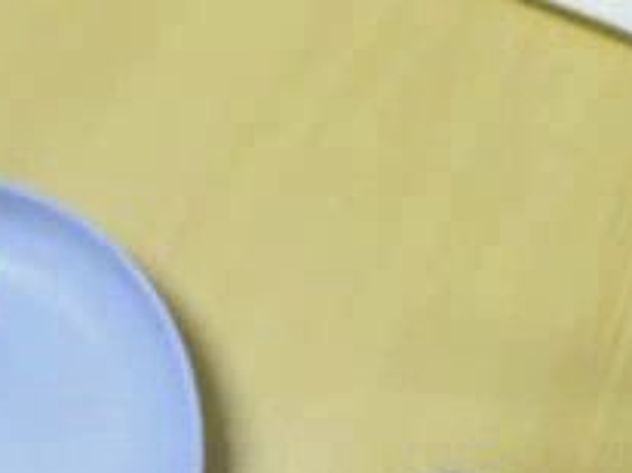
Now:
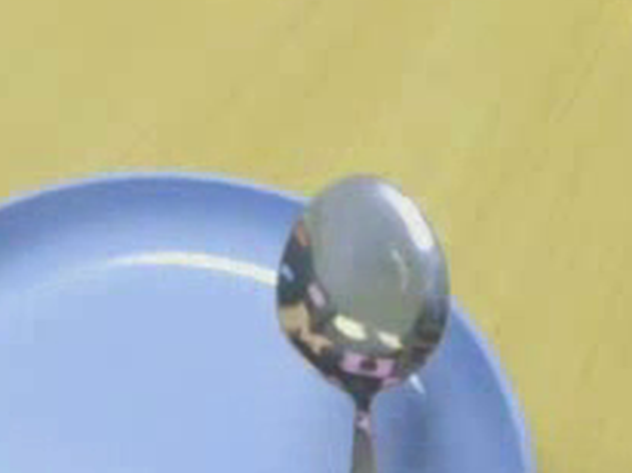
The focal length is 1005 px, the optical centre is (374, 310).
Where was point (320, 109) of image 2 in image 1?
[87, 86]
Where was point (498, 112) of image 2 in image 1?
[252, 73]
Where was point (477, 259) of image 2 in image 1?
[211, 229]
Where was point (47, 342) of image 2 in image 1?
out of view
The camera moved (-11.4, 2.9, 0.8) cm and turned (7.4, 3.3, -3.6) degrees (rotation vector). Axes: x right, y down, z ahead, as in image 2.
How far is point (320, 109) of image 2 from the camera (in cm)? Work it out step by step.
Same point in image 1: (87, 86)
Lens distortion: too large to triangulate
Depth by eye ≈ 37.8 cm
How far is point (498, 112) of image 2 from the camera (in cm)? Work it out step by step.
Same point in image 1: (252, 73)
Lens distortion: too large to triangulate
Depth by eye ≈ 38.7 cm
